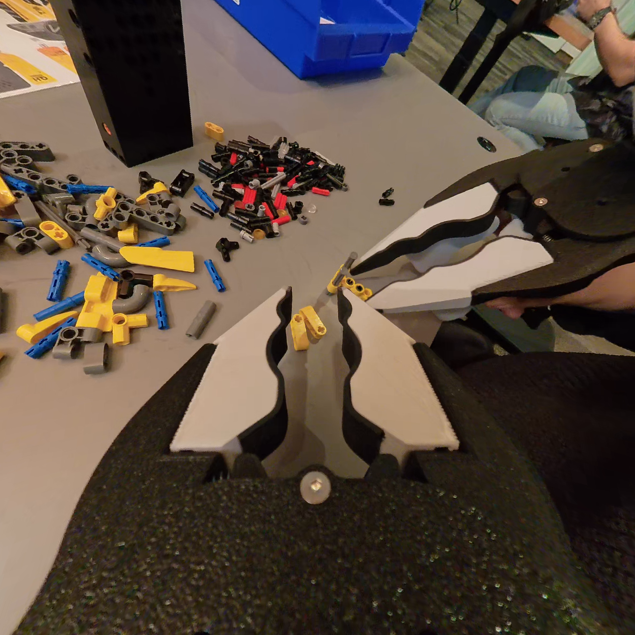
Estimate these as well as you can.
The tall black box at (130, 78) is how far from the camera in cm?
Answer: 15.5
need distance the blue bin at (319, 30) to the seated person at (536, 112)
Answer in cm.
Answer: 158.8
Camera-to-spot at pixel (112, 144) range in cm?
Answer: 18.3
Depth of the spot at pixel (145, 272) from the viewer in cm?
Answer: 16.3
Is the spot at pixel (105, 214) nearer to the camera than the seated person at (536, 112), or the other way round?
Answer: spot at pixel (105, 214)
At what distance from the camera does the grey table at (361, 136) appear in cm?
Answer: 30.6
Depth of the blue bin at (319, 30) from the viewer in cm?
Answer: 26.8
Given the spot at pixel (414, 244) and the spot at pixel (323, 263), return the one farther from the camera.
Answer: spot at pixel (323, 263)
